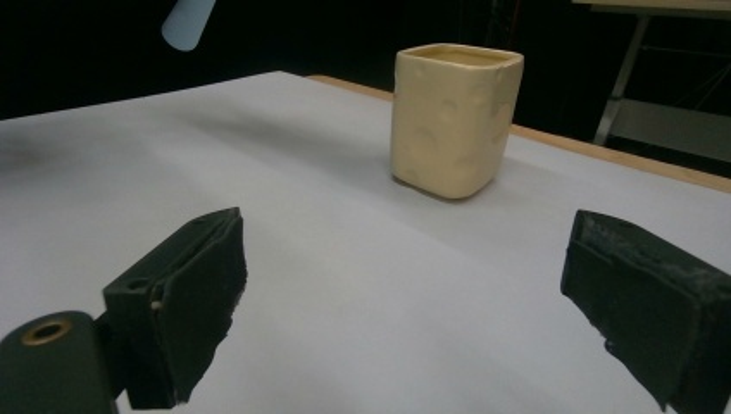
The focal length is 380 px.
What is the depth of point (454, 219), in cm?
29.6
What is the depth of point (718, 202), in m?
0.327
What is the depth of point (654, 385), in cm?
6.4
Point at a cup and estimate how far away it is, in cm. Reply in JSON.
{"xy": [456, 118], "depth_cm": 27.6}
